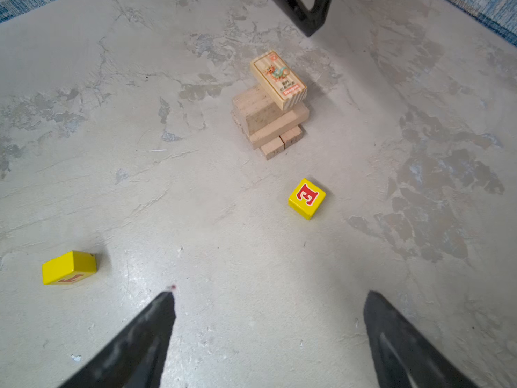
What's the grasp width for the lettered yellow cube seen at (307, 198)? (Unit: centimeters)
2.8

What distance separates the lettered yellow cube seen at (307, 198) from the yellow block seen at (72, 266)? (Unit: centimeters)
22.8

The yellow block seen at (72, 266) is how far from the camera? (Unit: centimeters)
21.7

